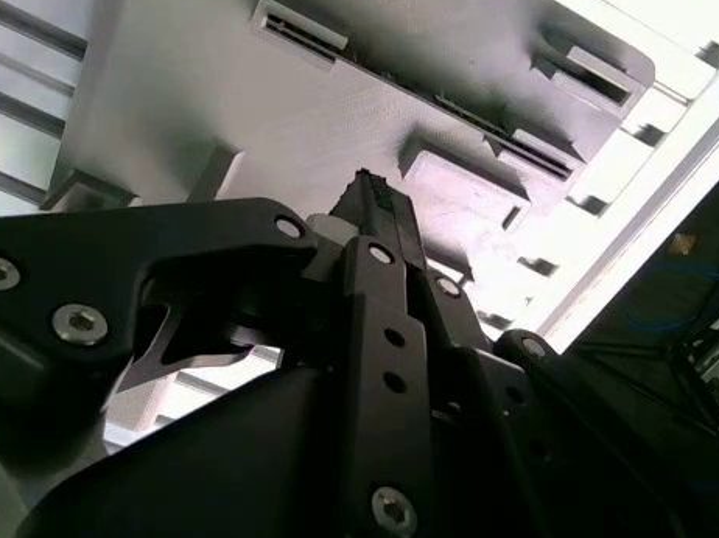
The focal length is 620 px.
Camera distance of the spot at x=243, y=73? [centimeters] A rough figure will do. 25cm.
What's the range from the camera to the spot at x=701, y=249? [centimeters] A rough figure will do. Maybe 121cm.
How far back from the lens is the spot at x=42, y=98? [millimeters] The spot at x=42, y=98 sits about 266mm away.
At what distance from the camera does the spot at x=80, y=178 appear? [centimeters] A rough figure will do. Approximately 27cm.
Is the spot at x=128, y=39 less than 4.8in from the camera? no
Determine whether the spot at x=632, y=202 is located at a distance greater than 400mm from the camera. no
